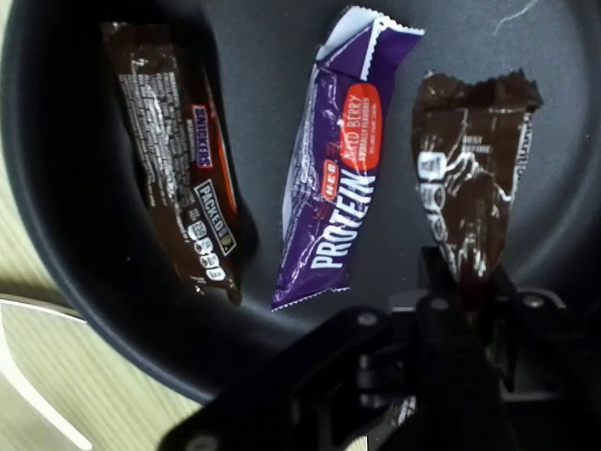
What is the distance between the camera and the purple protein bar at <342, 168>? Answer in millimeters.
216
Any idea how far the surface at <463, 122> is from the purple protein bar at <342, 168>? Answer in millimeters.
93
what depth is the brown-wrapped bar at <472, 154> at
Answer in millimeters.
126
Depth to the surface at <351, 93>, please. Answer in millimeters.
201
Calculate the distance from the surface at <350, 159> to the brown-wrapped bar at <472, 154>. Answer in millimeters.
90
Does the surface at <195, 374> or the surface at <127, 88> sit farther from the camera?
surface at <195, 374>
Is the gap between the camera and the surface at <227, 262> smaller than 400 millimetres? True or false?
true
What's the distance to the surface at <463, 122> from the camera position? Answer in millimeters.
125
